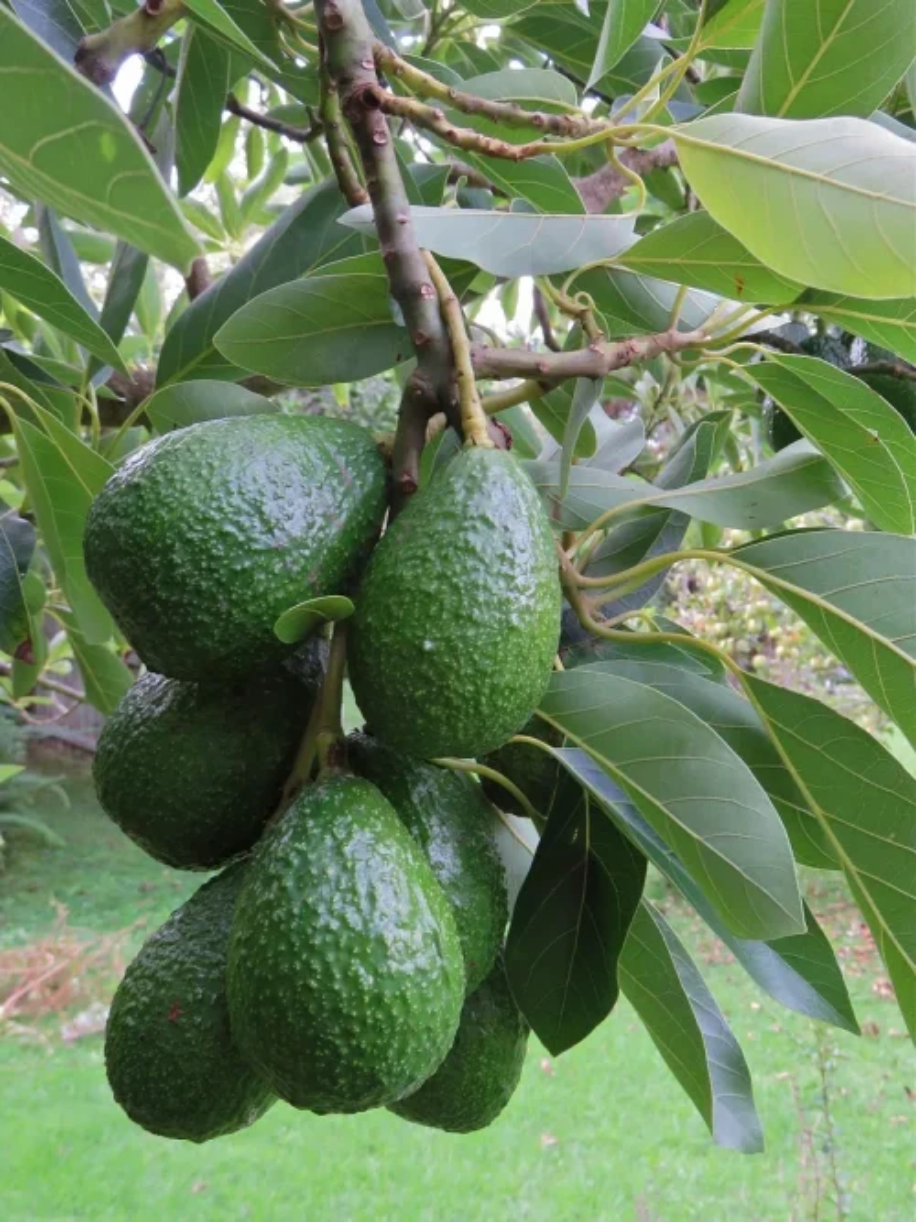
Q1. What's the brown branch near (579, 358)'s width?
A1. 0.9 cm

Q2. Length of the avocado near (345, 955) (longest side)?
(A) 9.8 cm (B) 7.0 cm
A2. A

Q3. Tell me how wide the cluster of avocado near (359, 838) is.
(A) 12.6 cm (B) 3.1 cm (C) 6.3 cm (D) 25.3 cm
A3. A

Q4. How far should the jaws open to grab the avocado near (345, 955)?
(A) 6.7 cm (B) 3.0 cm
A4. A

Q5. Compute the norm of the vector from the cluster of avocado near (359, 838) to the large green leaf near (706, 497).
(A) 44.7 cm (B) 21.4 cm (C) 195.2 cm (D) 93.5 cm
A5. B

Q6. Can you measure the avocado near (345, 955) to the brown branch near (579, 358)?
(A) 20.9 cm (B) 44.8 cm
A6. A

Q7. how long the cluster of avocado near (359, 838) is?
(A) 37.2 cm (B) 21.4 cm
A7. B

